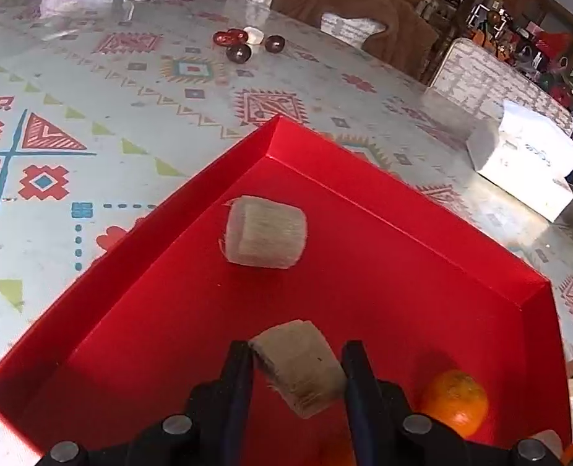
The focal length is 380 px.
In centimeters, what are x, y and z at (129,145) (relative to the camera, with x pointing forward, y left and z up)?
(23.1, 10.3, 5.8)

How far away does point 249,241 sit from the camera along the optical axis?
16.7 cm

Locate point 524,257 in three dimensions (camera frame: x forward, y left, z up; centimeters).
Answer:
(32.1, -23.3, -2.1)

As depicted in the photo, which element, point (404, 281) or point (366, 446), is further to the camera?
point (404, 281)

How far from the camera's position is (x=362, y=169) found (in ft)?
0.81

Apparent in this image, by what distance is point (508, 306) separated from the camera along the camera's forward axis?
0.810 feet

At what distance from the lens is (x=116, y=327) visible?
14.1 cm

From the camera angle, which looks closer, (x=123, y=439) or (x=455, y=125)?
(x=123, y=439)

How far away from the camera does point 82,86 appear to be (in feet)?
0.86

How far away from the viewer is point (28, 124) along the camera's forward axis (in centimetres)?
21.2

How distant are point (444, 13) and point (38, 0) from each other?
341.8 centimetres

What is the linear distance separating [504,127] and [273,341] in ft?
1.41

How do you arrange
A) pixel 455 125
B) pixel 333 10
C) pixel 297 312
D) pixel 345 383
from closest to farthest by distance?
1. pixel 345 383
2. pixel 297 312
3. pixel 455 125
4. pixel 333 10

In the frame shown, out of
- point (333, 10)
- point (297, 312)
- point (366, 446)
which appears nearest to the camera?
point (366, 446)

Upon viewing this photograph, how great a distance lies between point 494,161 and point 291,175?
10.93 inches

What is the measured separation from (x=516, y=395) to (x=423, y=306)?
85mm

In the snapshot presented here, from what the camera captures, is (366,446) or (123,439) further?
(123,439)

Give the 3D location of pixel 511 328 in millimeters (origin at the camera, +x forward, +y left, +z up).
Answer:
(229, -159, -66)

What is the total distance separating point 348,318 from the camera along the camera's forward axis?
0.19 meters

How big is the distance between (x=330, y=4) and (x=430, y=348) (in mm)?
862

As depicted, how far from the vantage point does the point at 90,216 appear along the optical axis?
18.0cm

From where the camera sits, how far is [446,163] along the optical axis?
1.312 ft

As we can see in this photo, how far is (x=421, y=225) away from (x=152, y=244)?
6.97 inches
